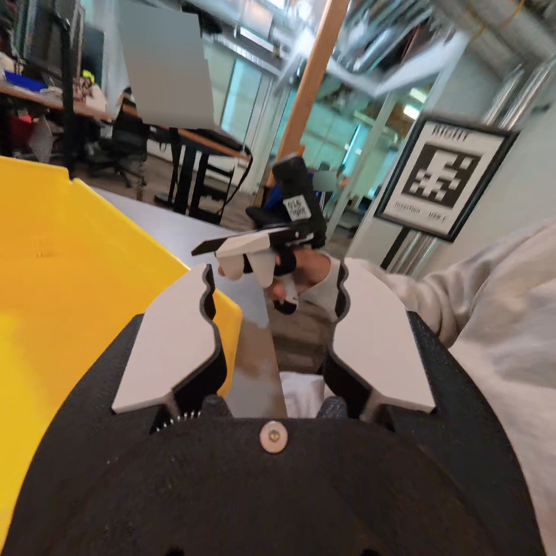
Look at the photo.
From the lens, the framed black-and-white marker sign seen at x=442, y=180 is about 0.69 metres away.
The z-distance from the camera to the spot at x=446, y=259 is 2.43 metres.
From the viewpoint of this photo, the spot at x=407, y=435 is 0.05 metres away.
The spot at x=93, y=68 lies at roughly 3.92 metres from the camera.
